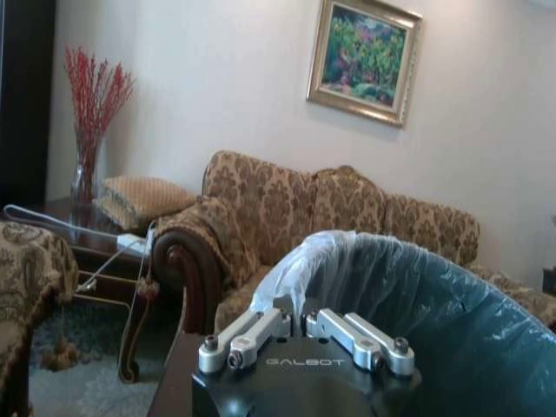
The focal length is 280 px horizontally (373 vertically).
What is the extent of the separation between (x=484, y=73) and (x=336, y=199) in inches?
61.22

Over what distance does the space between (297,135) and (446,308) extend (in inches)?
78.58

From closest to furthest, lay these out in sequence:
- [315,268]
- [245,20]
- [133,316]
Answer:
[315,268]
[133,316]
[245,20]

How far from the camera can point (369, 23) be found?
2.157 metres

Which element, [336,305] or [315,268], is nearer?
[315,268]

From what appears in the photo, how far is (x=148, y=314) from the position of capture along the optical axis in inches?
52.49

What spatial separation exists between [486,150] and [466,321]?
105.66 inches

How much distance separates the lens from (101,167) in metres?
2.042

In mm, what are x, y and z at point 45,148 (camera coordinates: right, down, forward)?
(-1651, -310, 1959)

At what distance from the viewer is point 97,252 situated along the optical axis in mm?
1291

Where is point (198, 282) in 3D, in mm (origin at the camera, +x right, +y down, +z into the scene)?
(-376, 252, 1272)

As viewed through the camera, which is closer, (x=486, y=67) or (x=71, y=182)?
(x=71, y=182)

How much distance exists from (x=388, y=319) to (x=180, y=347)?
70.9cm

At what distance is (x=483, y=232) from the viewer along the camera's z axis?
242.4 centimetres

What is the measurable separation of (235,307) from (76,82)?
59.21 inches

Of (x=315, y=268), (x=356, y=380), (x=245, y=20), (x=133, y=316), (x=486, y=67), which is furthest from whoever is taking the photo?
(x=486, y=67)

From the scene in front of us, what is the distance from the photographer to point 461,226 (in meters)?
2.077

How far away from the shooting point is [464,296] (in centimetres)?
25.2

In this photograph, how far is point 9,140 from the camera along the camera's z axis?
5.494 feet

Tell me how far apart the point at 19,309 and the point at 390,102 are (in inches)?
91.65

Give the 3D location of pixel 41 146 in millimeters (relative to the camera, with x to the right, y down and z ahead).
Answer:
(-1640, -315, 1911)

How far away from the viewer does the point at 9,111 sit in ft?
5.392

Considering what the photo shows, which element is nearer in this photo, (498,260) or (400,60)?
(400,60)
